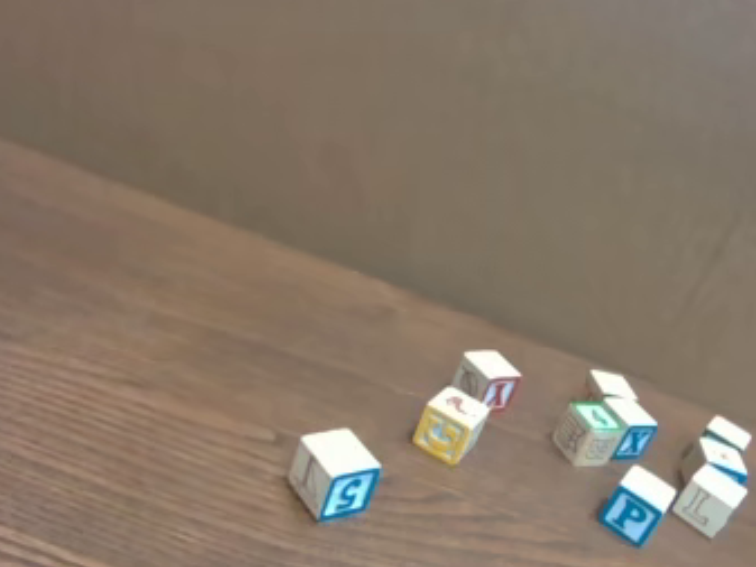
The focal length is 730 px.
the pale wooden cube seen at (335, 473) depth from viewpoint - 13.4 in
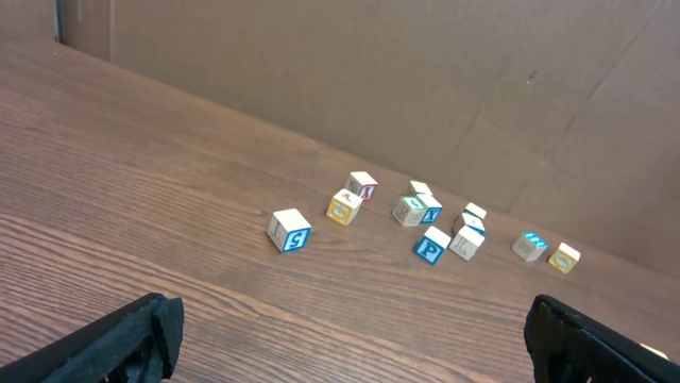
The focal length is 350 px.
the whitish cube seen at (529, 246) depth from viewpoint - 20.2 in
